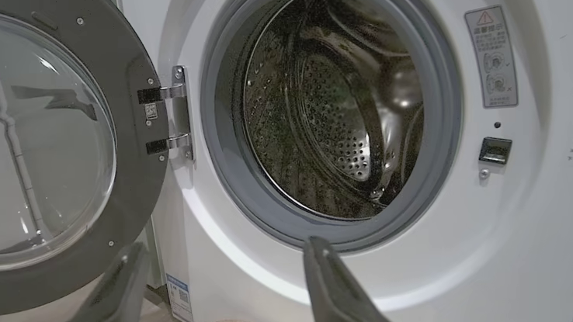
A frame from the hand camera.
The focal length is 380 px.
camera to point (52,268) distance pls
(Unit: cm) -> roughly 46.5 centimeters
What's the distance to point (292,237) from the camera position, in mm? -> roughly 527 millimeters
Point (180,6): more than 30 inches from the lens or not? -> no
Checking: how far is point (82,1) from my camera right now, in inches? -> roughly 16.4 inches
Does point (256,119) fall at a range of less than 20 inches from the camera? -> no
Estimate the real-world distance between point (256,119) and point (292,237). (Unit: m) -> roughly 0.210 meters
